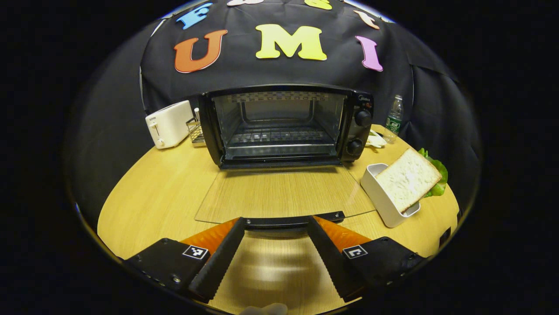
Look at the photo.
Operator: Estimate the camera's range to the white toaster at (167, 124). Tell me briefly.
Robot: Roughly 13.3 inches.
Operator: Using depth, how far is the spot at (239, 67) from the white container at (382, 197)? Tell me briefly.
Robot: Looks like 26.6 inches.
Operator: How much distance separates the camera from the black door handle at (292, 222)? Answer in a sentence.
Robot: Its depth is about 5.8 inches.
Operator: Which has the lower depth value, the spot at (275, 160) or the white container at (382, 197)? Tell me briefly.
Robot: The white container at (382, 197), by the look of it.
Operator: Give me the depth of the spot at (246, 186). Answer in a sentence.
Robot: The spot at (246, 186) sits about 10.2 inches away.
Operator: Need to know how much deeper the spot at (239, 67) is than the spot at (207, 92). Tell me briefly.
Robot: Around 10.2 inches deeper.
